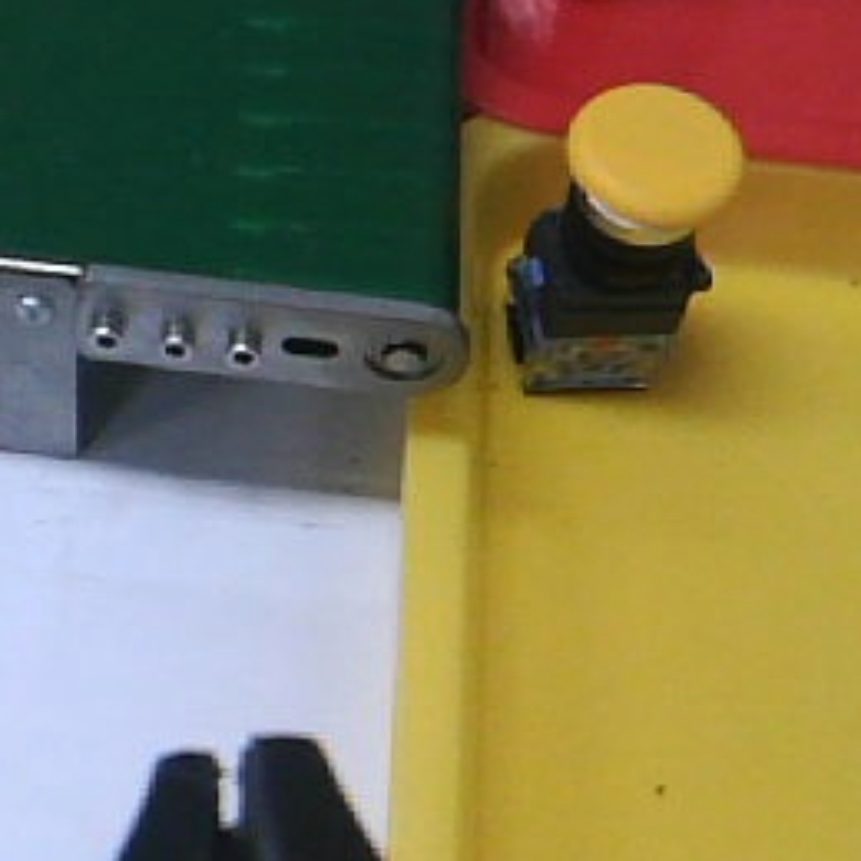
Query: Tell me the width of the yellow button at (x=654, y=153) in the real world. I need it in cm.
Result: 3.6
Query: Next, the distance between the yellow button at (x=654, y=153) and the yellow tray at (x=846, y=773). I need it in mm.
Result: 140
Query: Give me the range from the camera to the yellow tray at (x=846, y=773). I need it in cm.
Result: 35.4
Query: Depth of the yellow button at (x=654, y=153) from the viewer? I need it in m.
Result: 0.345
